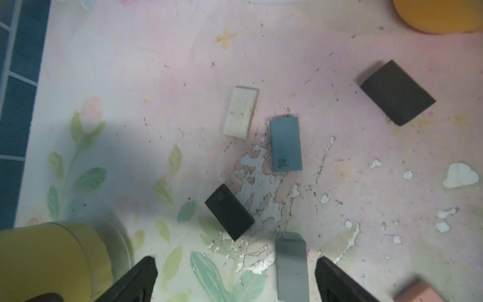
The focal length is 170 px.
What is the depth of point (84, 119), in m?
0.219
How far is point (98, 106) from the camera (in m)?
0.216
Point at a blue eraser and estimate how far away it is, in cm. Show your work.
Position in the image: (284, 127)
Endpoints: (283, 118), (287, 171)
Size in pixels = √((287 - 283)² + (171 - 118)²) = 53 px
Real size ≈ 4.4 cm
Depth = focal length · real size / size in pixels = 170 · 4.4 / 53 = 14.1 cm
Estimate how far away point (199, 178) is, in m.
0.173
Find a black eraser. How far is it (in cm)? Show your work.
Position in the image: (224, 204)
Endpoints: (214, 192), (245, 231)
Size in pixels = √((245 - 214)² + (231 - 192)²) = 50 px
Real size ≈ 4.3 cm
Depth = focal length · real size / size in pixels = 170 · 4.3 / 50 = 14.6 cm
